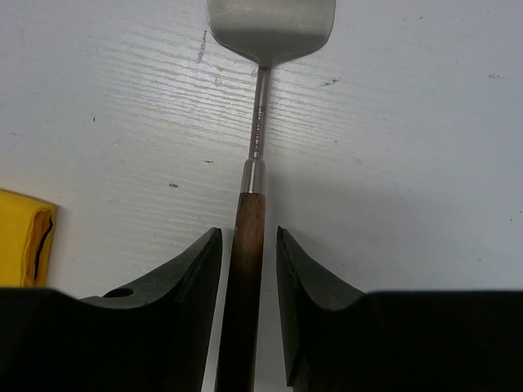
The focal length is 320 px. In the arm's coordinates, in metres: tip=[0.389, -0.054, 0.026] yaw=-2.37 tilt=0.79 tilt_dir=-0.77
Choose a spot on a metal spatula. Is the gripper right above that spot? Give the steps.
Metal spatula: at (245, 245)
Spot straight below the gripper: (248, 236)
Gap right in the picture ~ 0.000 m
Gap up in the picture ~ -0.001 m
Picture right, in the arm's axes = (cos(yaw), sin(yaw)) = (cos(-2.37), sin(-2.37)) = (-0.717, -0.697)
Picture up, in the arm's axes = (-sin(yaw), cos(yaw)) = (0.697, -0.717)
Move = gap right * picture right + gap up * picture up = 0.000 * (-0.717, -0.697) + (-0.001) * (0.697, -0.717) = (-0.001, 0.001) m
Target = tip + move = (0.389, -0.054) + (-0.001, 0.001) = (0.388, -0.053) m
Distance to move = sqrt((-0.001)**2 + 0.001**2) = 0.001 m
Lined up (within 0.02 m)? 0.001 < 0.02, so yes
